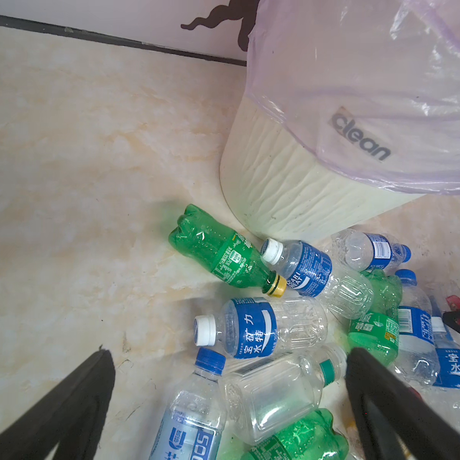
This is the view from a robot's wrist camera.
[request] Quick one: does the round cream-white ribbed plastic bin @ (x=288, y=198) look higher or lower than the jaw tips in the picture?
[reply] Higher
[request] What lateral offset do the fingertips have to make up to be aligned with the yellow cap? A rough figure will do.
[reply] 0.07 m right
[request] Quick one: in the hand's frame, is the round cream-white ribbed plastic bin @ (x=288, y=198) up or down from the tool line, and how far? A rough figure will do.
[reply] 0.02 m down
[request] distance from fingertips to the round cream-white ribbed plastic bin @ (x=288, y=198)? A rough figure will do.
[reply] Approx. 0.22 m
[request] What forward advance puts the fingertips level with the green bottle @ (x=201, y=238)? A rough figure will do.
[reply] Approx. 0.21 m
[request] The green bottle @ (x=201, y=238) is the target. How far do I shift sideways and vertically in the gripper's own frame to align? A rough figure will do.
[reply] 0.03 m left, 0.07 m down
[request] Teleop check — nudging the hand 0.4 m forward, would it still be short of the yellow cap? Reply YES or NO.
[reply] NO
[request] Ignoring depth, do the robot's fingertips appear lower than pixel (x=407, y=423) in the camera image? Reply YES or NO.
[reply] NO
